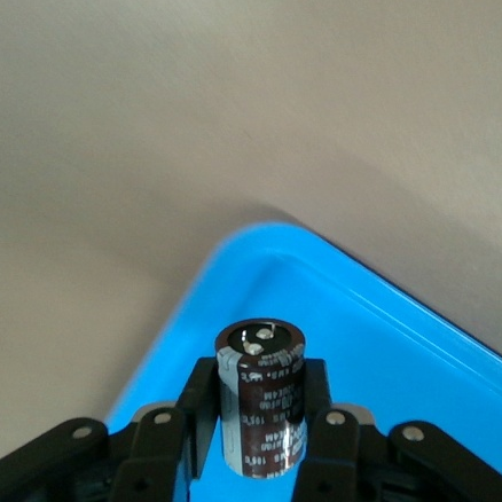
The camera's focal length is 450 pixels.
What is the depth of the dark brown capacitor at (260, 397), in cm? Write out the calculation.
Real span: about 5.2 cm
Edges: (260, 319), (262, 478)
Apparent span = sqrt((262 - 260)^2 + (478 - 319)^2) = 159 px
Distance = focal length * real span / apparent span = 450 * 5.2 / 159 = 14.7 cm
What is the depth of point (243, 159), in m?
0.238
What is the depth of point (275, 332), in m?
0.156
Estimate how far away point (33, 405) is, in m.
0.288
